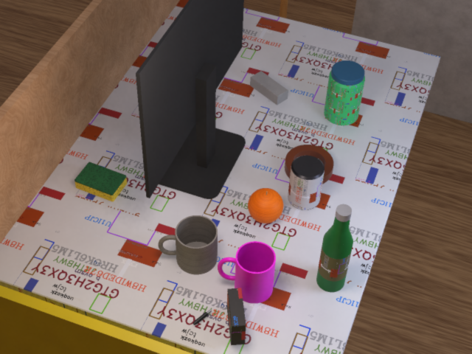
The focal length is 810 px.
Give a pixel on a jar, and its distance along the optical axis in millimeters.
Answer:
(344, 93), 1939 millimeters

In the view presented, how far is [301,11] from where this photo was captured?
11.510 feet

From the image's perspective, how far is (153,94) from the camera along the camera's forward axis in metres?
1.503

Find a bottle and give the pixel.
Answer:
(335,251)

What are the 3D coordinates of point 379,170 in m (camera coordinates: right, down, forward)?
(0.342, -0.015, 1.924)

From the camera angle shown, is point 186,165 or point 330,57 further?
point 330,57

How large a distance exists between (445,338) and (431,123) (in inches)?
36.97

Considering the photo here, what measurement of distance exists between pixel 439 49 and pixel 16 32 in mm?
1717

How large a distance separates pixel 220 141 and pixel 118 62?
1.161ft

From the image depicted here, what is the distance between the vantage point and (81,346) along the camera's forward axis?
1.423m

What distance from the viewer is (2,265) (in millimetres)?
1708

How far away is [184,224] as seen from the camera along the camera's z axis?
1702mm

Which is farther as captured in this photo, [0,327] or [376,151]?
[376,151]

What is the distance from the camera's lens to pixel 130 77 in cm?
212.9

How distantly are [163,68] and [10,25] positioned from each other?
6.857 feet

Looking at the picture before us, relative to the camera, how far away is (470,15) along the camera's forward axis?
273.5 centimetres

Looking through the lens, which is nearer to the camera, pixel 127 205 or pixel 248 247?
pixel 248 247

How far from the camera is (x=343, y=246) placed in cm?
157.7

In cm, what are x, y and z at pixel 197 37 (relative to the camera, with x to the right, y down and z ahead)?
(-7.9, -28.4, 164.9)
